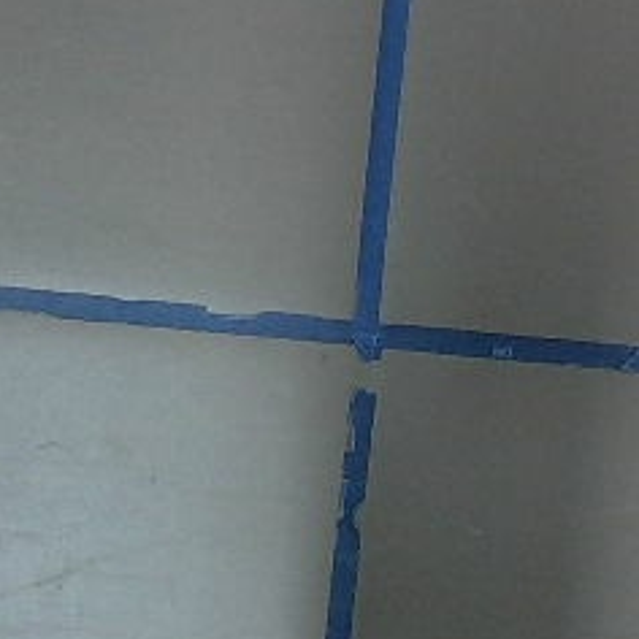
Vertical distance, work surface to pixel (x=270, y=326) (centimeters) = 0.0
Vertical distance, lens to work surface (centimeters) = 47.8
